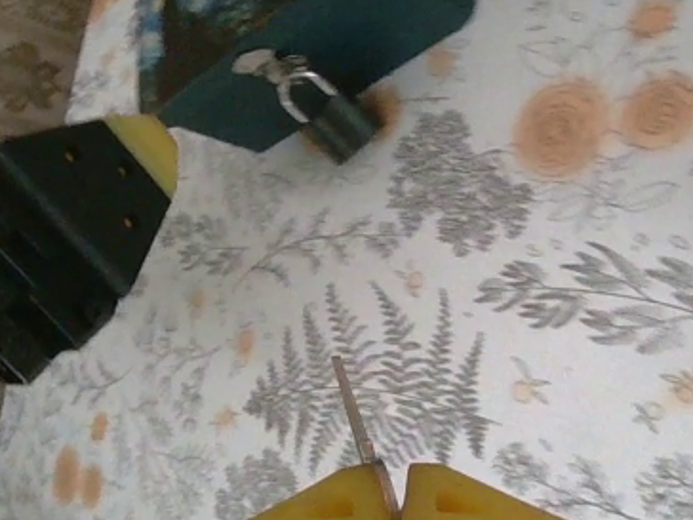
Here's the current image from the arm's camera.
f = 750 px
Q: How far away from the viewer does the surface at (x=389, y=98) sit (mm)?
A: About 366 mm.
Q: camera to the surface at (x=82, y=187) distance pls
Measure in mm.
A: About 241 mm.
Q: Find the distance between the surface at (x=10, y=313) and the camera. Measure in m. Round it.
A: About 0.24 m.
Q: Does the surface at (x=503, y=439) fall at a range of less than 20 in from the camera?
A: Yep.
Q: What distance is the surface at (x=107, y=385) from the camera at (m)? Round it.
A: About 0.53 m.
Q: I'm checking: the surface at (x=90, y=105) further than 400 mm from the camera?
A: Yep.
